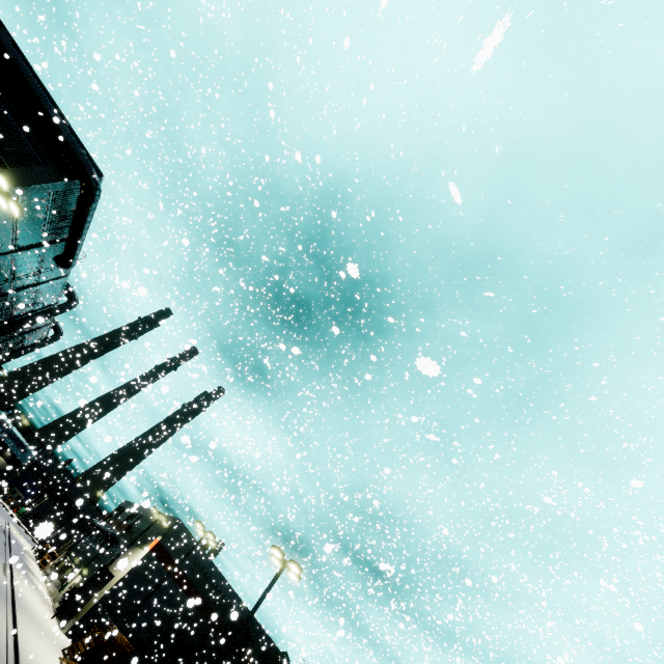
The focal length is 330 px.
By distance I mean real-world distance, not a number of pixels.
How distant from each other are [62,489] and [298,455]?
93052 mm

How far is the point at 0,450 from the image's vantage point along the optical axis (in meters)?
74.9

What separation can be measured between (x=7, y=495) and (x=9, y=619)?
66090mm

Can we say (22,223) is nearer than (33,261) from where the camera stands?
Yes

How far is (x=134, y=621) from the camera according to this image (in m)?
30.2

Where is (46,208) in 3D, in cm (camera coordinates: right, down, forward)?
(-1757, -762, 2041)

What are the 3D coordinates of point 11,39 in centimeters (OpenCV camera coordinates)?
(-1791, -1634, 1858)

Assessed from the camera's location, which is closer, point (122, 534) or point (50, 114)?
point (50, 114)

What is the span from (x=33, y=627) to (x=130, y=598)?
10923 millimetres

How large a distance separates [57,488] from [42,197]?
271ft

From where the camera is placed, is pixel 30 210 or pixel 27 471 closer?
pixel 30 210

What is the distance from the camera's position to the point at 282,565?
60.8 ft

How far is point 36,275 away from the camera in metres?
27.9

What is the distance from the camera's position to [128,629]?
97.9ft

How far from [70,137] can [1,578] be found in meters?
31.3

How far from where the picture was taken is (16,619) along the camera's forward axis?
760 inches

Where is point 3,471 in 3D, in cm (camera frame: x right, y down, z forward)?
(-7362, 3129, 7444)

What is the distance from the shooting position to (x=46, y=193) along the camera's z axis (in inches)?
757

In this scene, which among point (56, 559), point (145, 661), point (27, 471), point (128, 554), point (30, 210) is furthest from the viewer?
point (27, 471)

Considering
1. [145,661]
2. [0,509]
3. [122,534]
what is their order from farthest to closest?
[0,509] > [122,534] > [145,661]

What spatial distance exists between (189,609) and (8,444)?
2696 inches

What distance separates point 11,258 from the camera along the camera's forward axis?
75.5 ft

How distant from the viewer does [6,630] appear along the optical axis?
17859 mm
